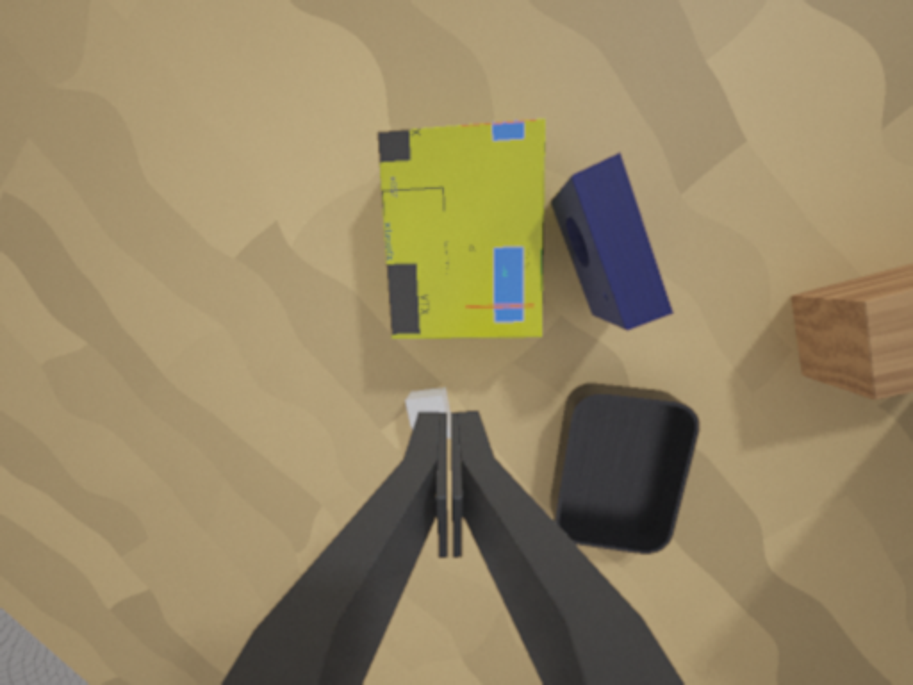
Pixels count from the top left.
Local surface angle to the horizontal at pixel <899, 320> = 0°
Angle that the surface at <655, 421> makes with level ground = 0°
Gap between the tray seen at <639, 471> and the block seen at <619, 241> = 4.2 cm
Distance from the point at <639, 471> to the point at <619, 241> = 15.2 cm
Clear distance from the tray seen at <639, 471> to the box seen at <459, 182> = 4.7 cm
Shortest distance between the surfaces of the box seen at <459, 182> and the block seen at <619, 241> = 0.8 cm
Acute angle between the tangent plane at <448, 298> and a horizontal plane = 0°
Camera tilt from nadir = 13°
